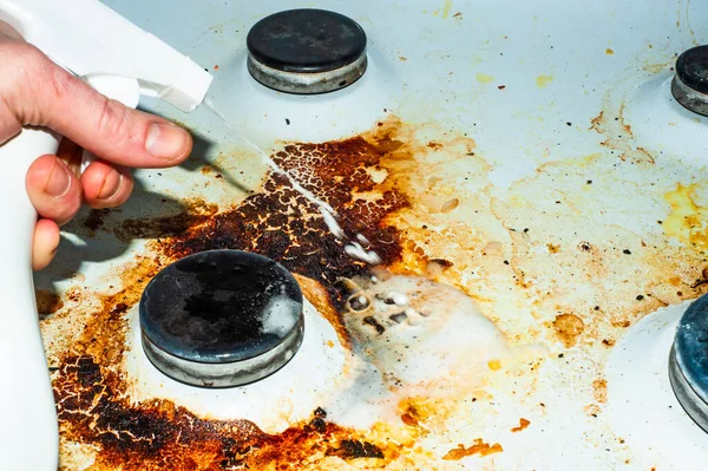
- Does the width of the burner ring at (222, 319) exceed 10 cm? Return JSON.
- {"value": false}
